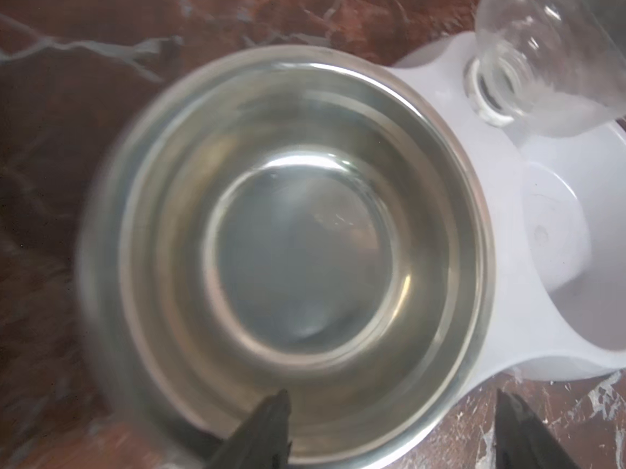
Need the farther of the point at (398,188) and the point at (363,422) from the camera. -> It would be the point at (398,188).
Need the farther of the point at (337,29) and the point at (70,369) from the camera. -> It would be the point at (337,29).
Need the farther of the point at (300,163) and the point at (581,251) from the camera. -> It would be the point at (581,251).
